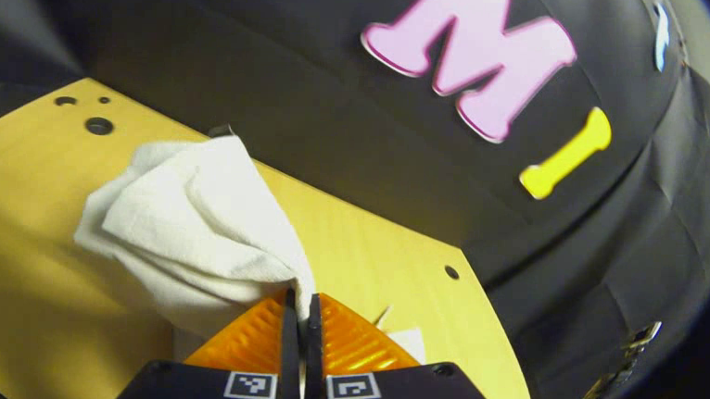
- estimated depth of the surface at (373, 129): 18.8in.
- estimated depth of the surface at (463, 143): 19.9in.
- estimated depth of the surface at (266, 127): 18.8in.
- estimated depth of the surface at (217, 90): 16.2in.
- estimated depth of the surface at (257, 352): 3.3in.
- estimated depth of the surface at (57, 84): 13.1in.
